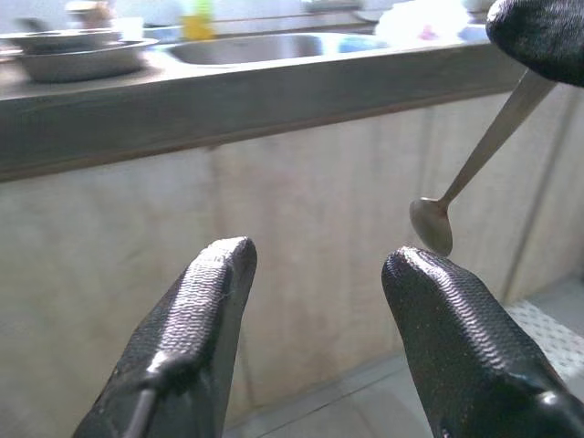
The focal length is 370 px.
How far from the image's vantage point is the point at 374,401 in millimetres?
890

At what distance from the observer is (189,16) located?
2.747 ft

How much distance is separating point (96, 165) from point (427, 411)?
1.550 ft

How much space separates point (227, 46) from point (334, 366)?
0.799 metres

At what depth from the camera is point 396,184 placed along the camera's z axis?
0.663 metres

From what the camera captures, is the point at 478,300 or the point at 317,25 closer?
the point at 478,300

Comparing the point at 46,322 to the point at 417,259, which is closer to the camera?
the point at 417,259

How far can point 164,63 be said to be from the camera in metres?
0.539

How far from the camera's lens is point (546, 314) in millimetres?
1123

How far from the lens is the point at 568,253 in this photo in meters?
1.095

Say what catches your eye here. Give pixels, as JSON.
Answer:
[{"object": "thin metal spoon", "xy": [474, 164]}]

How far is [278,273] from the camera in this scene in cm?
65.4

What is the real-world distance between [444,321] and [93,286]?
22.18 inches

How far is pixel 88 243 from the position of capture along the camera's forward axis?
19.50 inches

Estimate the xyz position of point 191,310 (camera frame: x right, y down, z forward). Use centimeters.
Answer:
(-1.8, 1.6, 6.5)

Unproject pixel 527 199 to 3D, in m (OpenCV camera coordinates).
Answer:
(0.549, -0.039, 0.874)

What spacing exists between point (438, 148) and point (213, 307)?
669mm

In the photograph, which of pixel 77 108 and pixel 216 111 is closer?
pixel 77 108
